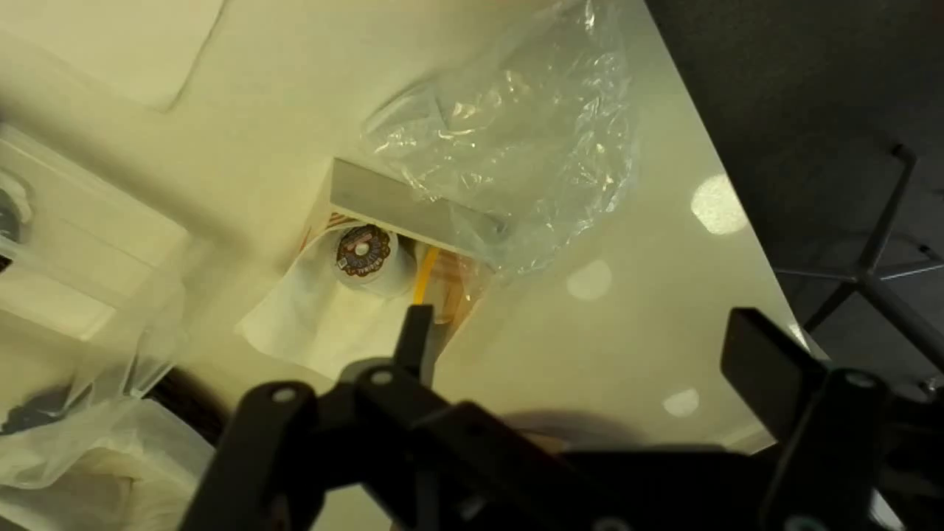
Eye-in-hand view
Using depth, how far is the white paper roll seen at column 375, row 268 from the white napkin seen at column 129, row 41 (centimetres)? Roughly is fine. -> 19 cm.
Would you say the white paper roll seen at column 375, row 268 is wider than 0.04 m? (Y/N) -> Y.
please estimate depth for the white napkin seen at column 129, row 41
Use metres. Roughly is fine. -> 0.32 m.
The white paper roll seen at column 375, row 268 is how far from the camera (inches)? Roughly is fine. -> 14 in.
